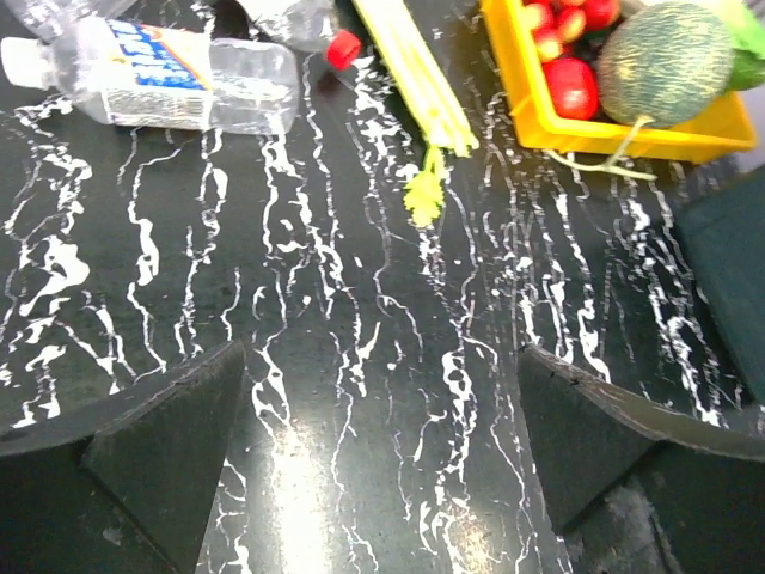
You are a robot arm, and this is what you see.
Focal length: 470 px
Q1. Going to the white cap near x=25, y=65 and then back again, does the gripper move rightward first, in the camera's view?
A1. no

Q2. Seen from the camera, to align the gripper with the white-capped bottle near x=46, y=18, should I move the gripper right or left?
A2. left

